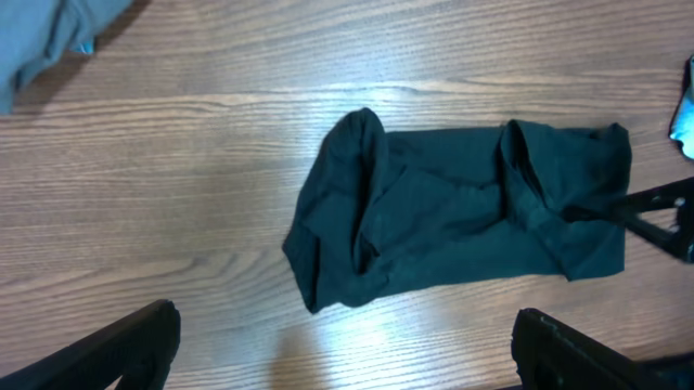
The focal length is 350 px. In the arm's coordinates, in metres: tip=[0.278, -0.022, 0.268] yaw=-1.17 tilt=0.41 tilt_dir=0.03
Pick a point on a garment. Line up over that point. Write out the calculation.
Garment: pixel (429, 206)
Going straight down, the gripper lands at: (305, 207)
Offset right in the picture ~ 0.132 m
Offset up in the picture ~ 0.001 m
Picture right, in the arm's axes = (cos(yaw), sin(yaw)) = (cos(-1.17), sin(-1.17)) = (0.390, -0.921)
Picture up, in the arm's axes = (-sin(yaw), cos(yaw)) = (0.921, 0.390)
Move = offset right * picture right + offset up * picture up = 0.132 * (0.390, -0.921) + 0.001 * (0.921, 0.390) = (0.052, -0.121) m
Target = tip + move = (0.278, -0.022) + (0.052, -0.121) = (0.330, -0.143) m
Length of the move = sqrt(0.052**2 + (-0.121)**2) = 0.132 m
Lined up to begin with (within 0.02 m)? 0.132 >= 0.02, so no
